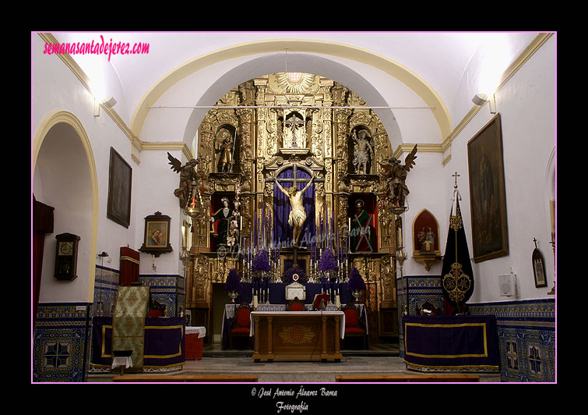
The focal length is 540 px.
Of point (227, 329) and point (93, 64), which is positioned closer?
point (93, 64)

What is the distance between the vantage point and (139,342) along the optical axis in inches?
307

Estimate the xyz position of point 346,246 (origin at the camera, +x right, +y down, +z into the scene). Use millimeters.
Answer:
(1379, 1019, 14273)

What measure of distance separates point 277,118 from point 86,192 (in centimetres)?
883

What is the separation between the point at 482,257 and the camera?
28.3 ft

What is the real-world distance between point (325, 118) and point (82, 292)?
389 inches

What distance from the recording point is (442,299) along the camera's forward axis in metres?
10.2

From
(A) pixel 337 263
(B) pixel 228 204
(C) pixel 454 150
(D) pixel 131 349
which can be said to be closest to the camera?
(D) pixel 131 349

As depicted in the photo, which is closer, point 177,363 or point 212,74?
point 177,363

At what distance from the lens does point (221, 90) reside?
11391mm

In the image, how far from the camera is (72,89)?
25.0 feet

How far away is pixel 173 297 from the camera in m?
10.0

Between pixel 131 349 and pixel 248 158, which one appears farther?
pixel 248 158

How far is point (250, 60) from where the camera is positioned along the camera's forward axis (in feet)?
35.9

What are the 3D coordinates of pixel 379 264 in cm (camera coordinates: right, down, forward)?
(238, 159, 1499)

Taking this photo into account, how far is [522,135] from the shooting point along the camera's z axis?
7137 mm

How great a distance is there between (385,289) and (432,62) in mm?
6745

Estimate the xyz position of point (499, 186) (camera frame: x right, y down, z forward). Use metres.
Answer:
(3.01, -0.30, 7.91)

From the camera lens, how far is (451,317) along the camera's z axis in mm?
7910

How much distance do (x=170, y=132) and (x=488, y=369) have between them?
7116 millimetres

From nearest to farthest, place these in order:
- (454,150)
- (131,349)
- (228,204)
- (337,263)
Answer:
(131,349) < (454,150) < (337,263) < (228,204)

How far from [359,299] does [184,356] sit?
556 centimetres

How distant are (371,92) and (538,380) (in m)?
6.49
